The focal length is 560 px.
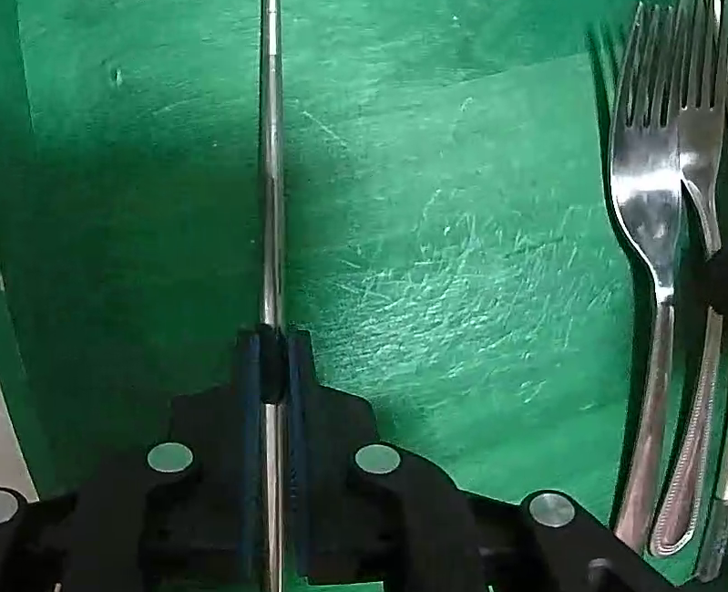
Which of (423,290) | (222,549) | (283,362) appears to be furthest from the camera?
(423,290)

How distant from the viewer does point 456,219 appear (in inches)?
5.24

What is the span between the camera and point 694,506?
0.513 feet

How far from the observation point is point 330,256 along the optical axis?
12.9 cm

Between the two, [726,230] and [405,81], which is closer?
[405,81]

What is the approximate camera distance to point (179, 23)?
0.377 feet

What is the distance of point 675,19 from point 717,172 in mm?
46

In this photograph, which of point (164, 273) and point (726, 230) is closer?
point (164, 273)

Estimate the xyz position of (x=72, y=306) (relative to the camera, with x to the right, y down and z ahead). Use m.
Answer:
(-0.068, 0.004, 0.120)

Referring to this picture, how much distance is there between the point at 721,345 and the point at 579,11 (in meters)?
0.109

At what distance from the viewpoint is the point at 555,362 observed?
0.143 m

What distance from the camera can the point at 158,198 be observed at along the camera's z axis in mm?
120

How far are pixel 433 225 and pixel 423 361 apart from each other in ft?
0.107

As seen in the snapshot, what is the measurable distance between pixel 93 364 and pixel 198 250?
0.126 ft

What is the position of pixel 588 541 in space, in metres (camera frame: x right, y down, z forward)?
(0.032, 0.034, 0.068)

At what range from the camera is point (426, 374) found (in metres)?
0.137

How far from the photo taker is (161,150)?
0.389 feet

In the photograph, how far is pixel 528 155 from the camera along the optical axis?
13.4cm

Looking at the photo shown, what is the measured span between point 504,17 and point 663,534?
0.166m

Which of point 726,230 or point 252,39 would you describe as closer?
point 252,39

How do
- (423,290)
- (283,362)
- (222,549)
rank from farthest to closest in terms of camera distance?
1. (423,290)
2. (283,362)
3. (222,549)

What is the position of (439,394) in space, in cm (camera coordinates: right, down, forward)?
(1.9, 2.5, 13.8)

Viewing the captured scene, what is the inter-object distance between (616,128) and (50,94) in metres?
0.144
